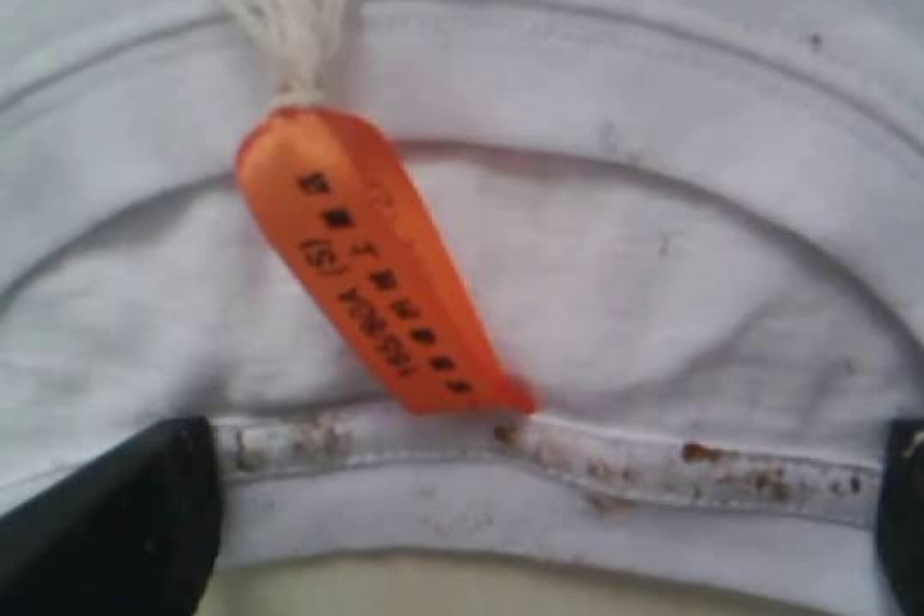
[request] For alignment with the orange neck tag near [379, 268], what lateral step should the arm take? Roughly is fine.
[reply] Approximately 2 centimeters left.
